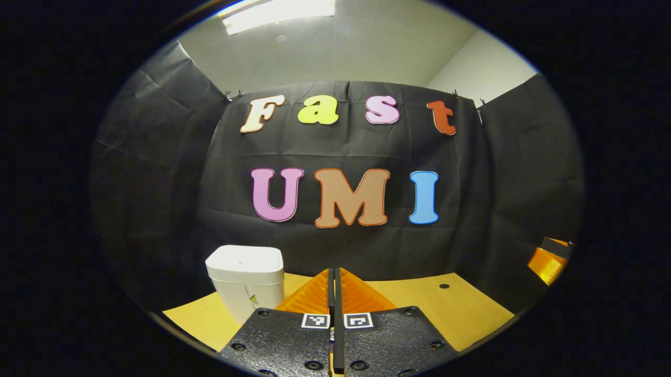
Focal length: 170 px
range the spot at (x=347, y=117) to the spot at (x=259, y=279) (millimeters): 837
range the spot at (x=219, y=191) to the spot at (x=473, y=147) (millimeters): 1407
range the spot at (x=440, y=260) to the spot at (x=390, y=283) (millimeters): 276
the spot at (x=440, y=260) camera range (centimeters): 63.0
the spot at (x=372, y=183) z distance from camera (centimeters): 69.9
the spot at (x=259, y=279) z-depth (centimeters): 28.5
